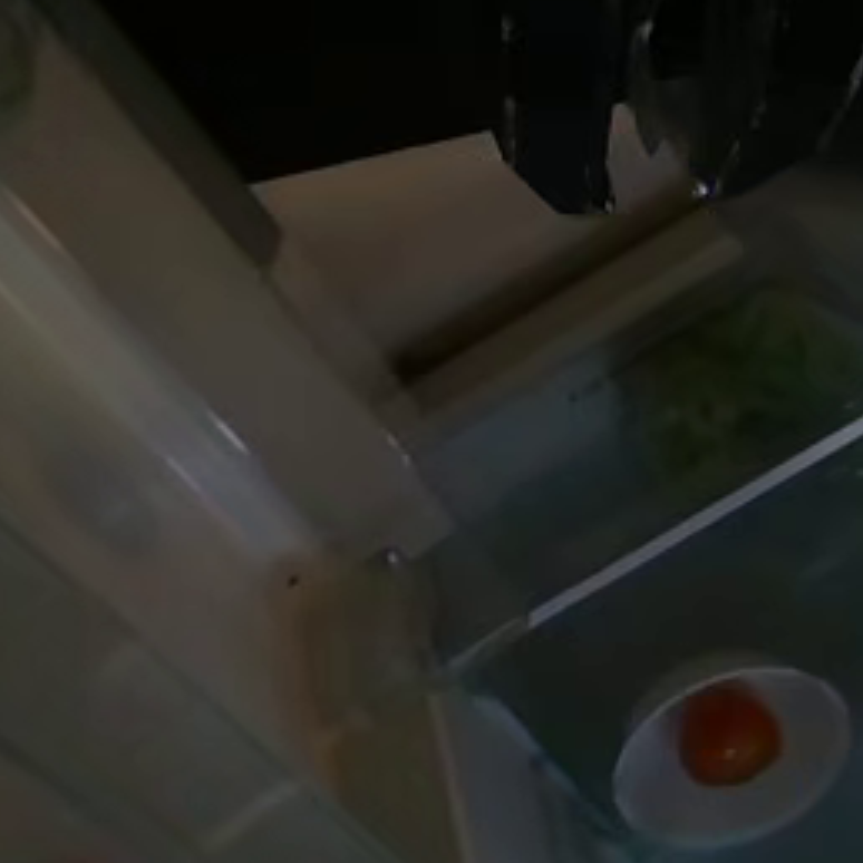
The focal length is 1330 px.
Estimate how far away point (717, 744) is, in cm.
77.4
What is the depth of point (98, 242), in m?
0.59
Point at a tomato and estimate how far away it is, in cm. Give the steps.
Position in the image: (727, 737)
Edges: (677, 735), (781, 735)
Span in pixels = 781 - 677 = 104 px
Real span ~ 6.2 cm
Depth = focal length * real span / span in pixels = 1330 * 6.2 / 104 = 79.3 cm
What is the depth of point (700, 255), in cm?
89.2
